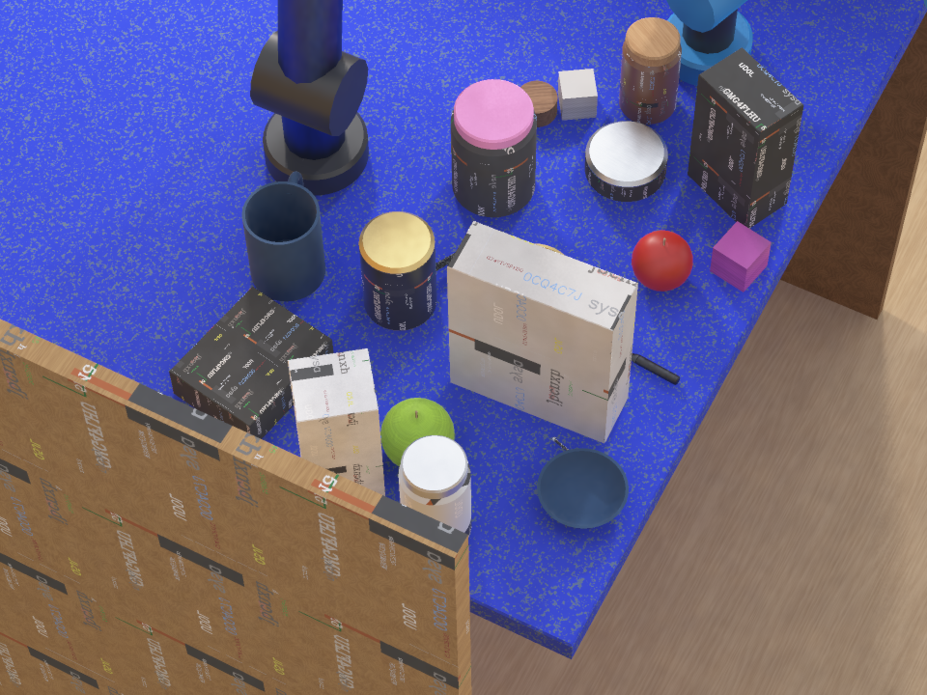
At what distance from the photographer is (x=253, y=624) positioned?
1.91m

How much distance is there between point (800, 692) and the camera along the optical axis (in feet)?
10.00

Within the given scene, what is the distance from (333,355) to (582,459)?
0.29m

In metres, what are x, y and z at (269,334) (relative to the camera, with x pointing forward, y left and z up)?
(2.377, 0.190, 0.013)

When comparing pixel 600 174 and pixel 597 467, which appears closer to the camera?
pixel 597 467

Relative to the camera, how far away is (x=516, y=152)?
2410 mm

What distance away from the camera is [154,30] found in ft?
8.66

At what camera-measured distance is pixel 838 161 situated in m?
2.54

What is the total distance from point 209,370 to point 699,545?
1006mm

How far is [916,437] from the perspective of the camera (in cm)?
324.4

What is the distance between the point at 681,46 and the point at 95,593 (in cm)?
87.6

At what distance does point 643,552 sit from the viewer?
3.16 meters

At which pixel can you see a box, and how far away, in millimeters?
[744, 138], 2381 millimeters

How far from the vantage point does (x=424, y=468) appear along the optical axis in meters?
2.20

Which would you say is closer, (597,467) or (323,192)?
(597,467)

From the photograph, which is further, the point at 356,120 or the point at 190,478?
the point at 356,120

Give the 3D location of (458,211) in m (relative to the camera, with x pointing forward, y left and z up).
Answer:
(2.506, 0.005, 0.140)

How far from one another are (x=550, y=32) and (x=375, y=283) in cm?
42.7
